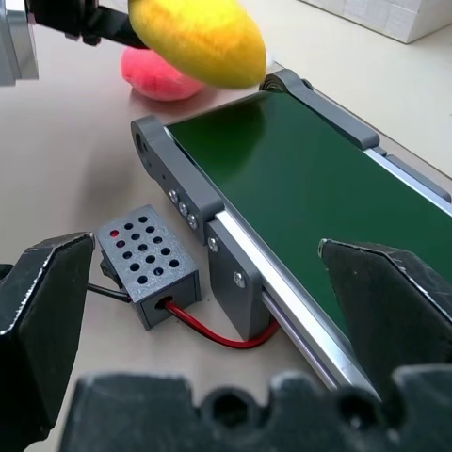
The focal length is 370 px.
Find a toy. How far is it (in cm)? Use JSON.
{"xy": [199, 37], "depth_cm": 21.0}
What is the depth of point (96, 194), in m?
0.300
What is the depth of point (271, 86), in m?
0.267
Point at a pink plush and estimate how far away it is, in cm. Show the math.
Position in the image: (158, 72)
Edges: (121, 56), (186, 98)
Span in the image = √((186 − 121)² + (98 − 56)²) = 77 px
True span ≈ 7.1 cm
Distance from the camera = focal length × true span / span in the image = 370 × 7.1 / 77 = 34.1 cm
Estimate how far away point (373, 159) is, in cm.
20.7
